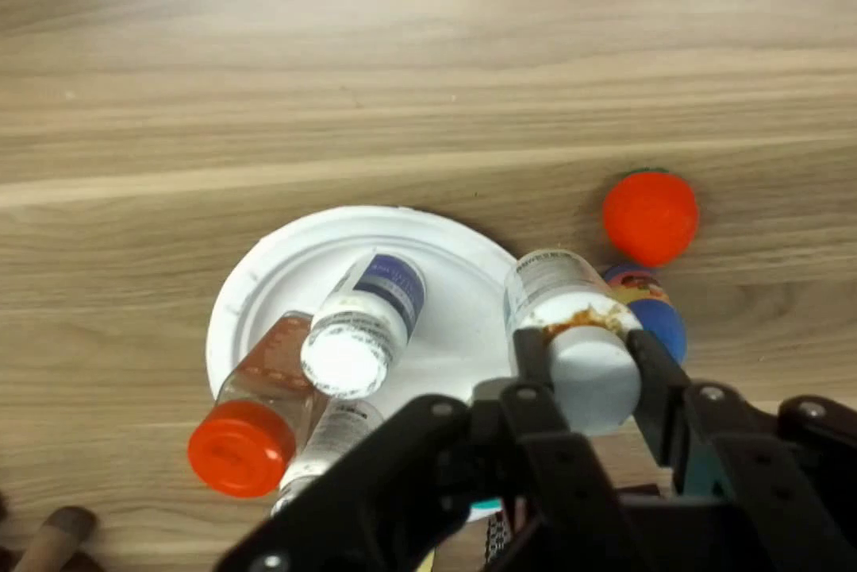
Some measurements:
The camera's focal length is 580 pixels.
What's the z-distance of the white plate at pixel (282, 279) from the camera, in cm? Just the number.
32.6
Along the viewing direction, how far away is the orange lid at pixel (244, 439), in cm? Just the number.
24.9
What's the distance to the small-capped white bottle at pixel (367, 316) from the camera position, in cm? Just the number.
26.1
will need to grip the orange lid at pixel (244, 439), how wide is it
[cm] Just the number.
4.2
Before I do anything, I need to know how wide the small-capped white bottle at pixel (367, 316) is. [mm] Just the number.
43
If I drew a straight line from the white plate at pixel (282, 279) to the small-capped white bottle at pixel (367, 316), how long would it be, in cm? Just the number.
9.0
